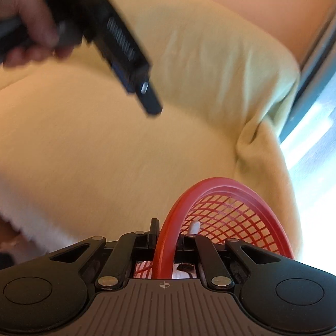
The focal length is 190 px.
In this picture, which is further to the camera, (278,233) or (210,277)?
(278,233)

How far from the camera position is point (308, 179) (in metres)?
0.468

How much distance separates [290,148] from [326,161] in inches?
8.78

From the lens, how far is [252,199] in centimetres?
15.3

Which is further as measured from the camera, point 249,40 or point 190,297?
point 249,40

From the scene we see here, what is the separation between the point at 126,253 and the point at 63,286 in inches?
1.33

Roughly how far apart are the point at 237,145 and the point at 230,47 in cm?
38.7

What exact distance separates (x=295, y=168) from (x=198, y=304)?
0.619m

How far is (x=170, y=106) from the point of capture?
0.773 meters

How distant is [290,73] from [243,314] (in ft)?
2.560

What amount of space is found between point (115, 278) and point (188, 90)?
2.460ft

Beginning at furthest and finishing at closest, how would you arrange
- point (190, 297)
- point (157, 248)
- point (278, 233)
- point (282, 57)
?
point (282, 57) > point (278, 233) > point (157, 248) > point (190, 297)

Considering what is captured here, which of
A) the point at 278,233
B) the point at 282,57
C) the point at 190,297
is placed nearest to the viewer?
the point at 190,297

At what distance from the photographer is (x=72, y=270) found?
0.188 ft

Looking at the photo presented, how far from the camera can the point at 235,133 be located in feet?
2.440

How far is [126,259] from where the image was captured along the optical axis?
0.236 feet

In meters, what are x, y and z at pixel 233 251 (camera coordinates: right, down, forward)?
(0.030, 0.037, 0.078)

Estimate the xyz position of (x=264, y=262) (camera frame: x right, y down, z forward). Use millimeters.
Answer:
(43, 40, 70)

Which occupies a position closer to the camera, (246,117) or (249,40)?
(249,40)

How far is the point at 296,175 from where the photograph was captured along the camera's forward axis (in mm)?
506

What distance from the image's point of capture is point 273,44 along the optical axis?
535 mm

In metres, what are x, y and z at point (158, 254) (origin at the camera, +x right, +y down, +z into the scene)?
(-0.005, 0.042, 0.087)

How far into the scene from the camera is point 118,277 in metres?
0.058
